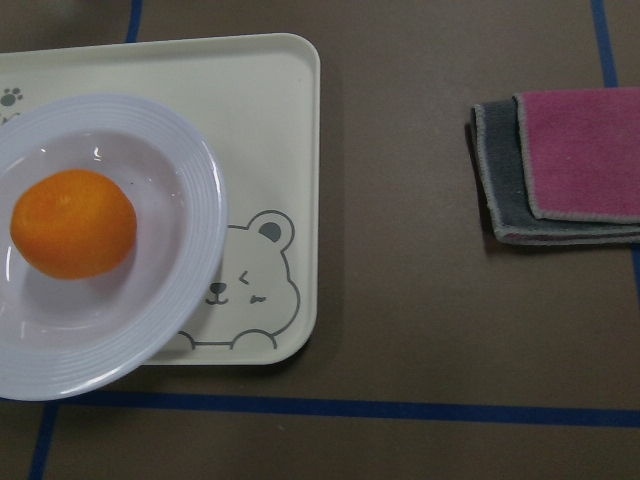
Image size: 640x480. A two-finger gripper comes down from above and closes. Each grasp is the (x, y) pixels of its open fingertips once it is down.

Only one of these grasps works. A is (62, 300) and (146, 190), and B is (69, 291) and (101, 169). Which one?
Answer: B

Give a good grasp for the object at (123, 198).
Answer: [[40, 284], [120, 174]]

